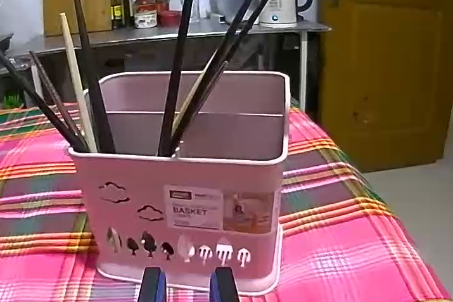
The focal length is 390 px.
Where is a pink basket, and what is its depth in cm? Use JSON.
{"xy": [199, 210], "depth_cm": 25.3}
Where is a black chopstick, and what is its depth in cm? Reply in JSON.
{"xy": [171, 99], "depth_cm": 23.4}
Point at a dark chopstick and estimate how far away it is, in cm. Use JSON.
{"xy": [68, 121], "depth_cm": 26.2}
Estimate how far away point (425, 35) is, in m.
1.460
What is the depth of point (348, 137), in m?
1.652
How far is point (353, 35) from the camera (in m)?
1.425
